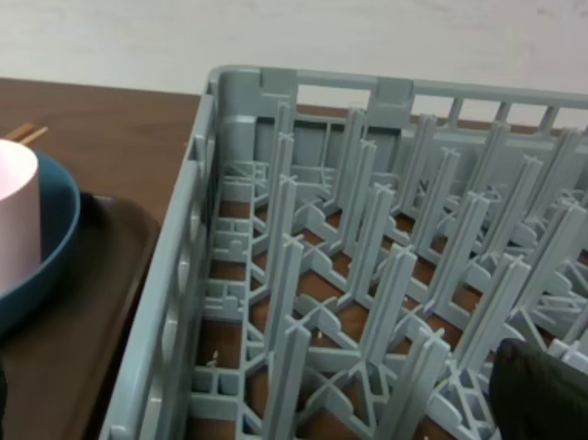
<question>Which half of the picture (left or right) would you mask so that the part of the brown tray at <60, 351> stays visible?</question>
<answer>right</answer>
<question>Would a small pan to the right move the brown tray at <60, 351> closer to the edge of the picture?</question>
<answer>yes</answer>
